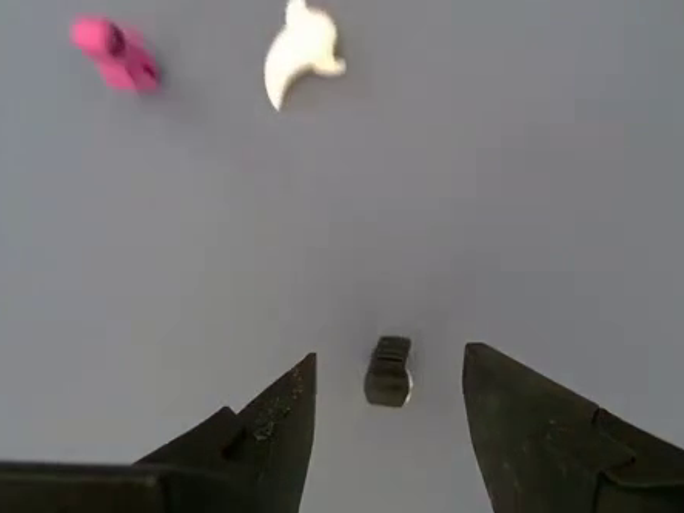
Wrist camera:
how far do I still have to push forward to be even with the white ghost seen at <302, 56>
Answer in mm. 80 mm.
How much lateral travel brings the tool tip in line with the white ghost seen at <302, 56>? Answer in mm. Left 20 mm.
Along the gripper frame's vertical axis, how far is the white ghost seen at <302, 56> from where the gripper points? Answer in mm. Up 69 mm.
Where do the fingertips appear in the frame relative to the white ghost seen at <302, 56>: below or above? Below.
